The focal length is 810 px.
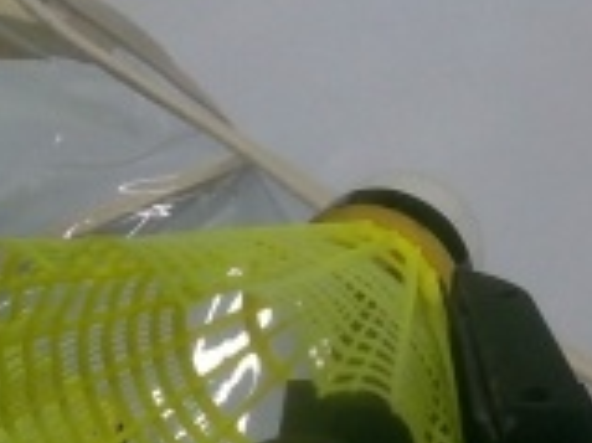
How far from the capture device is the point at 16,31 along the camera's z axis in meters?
0.257

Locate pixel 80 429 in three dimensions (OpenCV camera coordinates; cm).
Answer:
(-4.4, 4.3, 16.5)

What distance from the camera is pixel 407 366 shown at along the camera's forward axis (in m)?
0.093

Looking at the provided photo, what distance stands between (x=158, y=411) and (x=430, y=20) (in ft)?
1.155

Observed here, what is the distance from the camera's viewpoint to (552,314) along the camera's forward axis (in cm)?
39.5

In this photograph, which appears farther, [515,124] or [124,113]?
[515,124]

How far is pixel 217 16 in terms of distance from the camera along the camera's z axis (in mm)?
448

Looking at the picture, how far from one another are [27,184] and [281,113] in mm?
130

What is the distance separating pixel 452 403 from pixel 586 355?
0.322 meters

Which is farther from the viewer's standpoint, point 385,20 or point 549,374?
point 385,20

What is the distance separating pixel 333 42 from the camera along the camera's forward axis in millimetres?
452

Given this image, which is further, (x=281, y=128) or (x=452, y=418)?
(x=281, y=128)

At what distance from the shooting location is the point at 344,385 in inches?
3.45

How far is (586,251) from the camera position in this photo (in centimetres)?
41.4

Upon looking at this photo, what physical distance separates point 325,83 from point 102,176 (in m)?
0.130

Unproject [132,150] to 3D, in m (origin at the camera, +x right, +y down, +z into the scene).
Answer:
(-0.077, -0.033, 0.395)

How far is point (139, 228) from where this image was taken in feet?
1.249
